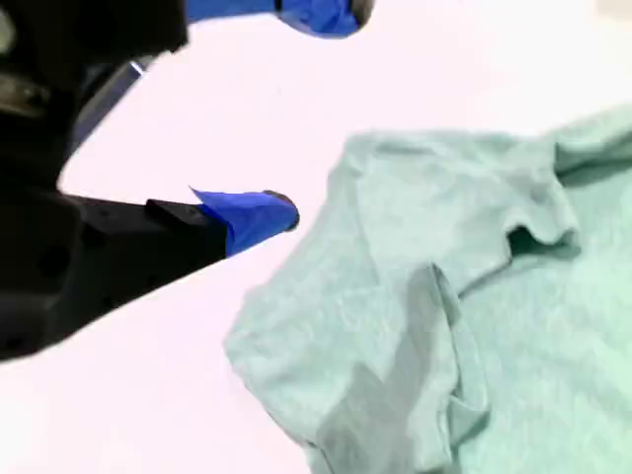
From the lens, the spot at (271,443) is about 18.6 cm away.
